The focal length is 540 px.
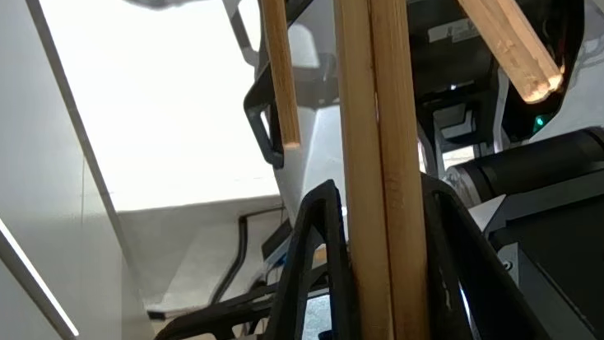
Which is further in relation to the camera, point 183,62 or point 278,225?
point 278,225

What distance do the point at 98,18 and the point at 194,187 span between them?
41.9 cm

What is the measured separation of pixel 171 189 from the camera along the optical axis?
1.132 meters

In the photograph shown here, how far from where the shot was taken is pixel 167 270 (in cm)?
136.8

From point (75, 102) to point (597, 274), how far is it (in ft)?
2.700

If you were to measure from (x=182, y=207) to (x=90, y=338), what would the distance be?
0.465 meters

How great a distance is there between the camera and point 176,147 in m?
1.041

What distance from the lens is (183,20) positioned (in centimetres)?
84.1

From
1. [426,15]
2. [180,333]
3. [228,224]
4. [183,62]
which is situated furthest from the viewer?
[228,224]

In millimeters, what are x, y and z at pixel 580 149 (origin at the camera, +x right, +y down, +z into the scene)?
(272, -20, 508)

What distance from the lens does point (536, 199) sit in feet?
1.473

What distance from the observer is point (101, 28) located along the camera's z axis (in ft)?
2.719

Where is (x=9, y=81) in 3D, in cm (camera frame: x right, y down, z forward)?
(-30.4, -9.1, 58.7)

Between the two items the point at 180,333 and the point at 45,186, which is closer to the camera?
the point at 180,333

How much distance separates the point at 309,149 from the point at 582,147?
353mm

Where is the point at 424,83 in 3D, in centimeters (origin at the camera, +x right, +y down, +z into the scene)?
(17.3, -12.1, 76.0)

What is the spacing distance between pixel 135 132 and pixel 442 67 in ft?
1.829

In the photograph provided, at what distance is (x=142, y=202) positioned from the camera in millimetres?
1149

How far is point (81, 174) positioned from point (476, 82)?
608 millimetres

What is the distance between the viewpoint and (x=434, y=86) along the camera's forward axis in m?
0.768

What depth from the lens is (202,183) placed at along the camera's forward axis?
1.135m

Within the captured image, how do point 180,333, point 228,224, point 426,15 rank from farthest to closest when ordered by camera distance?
point 228,224
point 426,15
point 180,333

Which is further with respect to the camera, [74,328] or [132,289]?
[132,289]
